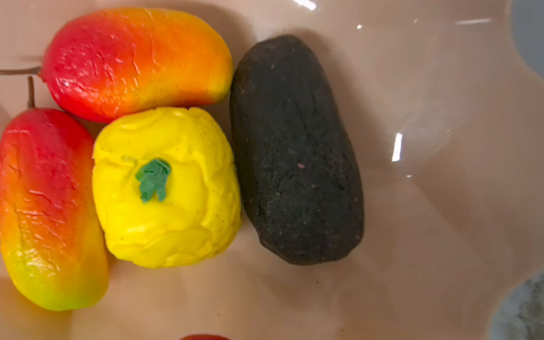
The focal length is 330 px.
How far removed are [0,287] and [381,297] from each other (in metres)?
0.167

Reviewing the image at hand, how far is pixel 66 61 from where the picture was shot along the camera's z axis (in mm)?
118

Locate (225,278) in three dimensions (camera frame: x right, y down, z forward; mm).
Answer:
(-24, 51, 160)

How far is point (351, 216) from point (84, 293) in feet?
0.361

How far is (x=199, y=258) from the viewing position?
0.414 ft

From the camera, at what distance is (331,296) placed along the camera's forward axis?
15.7 centimetres

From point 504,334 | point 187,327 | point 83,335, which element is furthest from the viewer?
point 504,334

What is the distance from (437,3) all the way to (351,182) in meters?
0.072

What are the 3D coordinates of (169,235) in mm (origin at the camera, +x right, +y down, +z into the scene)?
(-38, 23, 114)

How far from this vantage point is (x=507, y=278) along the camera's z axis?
13.2cm

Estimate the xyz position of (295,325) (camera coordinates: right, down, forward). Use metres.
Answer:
(0.010, 0.067, 0.152)

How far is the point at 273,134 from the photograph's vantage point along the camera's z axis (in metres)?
0.132

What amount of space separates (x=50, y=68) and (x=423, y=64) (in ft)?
0.498

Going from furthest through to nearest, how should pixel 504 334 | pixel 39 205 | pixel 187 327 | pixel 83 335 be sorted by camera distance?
1. pixel 504 334
2. pixel 187 327
3. pixel 83 335
4. pixel 39 205

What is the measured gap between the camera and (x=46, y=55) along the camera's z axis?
0.122 metres

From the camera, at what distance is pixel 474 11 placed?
14.2 cm

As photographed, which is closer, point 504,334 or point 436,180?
point 436,180

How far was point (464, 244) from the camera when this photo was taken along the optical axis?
14.2 cm

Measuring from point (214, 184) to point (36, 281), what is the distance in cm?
7.8

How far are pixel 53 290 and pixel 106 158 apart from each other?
5.4cm

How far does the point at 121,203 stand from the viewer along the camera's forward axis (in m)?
0.110

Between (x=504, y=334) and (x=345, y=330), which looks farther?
(x=504, y=334)

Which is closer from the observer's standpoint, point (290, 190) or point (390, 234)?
point (290, 190)
